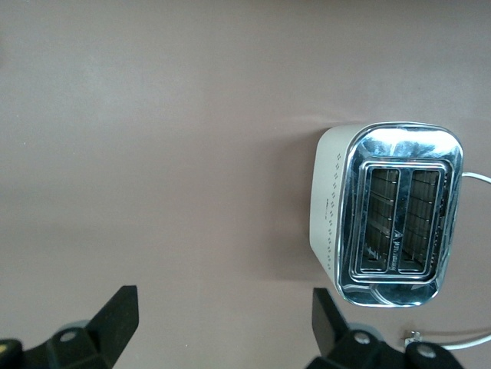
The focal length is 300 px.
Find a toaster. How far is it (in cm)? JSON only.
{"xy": [386, 182], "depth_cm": 38.6}
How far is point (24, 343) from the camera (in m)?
0.592
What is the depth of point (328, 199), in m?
0.432
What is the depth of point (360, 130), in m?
0.370
